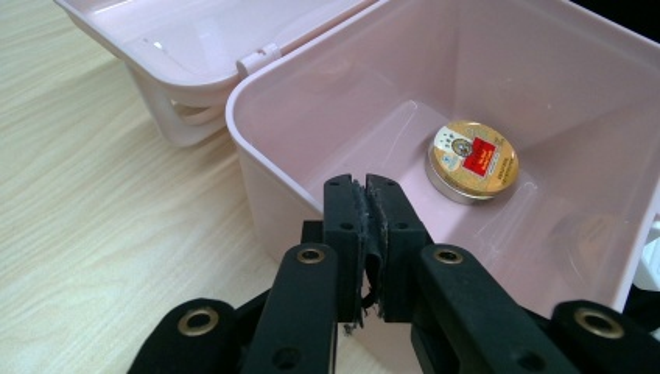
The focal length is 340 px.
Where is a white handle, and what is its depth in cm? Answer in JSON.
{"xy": [184, 128], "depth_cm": 23.7}
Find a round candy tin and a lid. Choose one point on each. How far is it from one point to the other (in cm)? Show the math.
Round candy tin: at (473, 159), depth ≈ 26.5 cm
Lid: at (186, 39), depth ≈ 20.9 cm
Offset across the image ≈ 21.5 cm
Depth offset = 26.5 - 20.9 = 5.6 cm
Total distance = √(offset across the image² + depth offset²) = √(21.5² + 5.6²) = 22.2 cm
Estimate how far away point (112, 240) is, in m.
0.228
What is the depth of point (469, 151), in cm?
26.8
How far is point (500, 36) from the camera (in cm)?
24.2
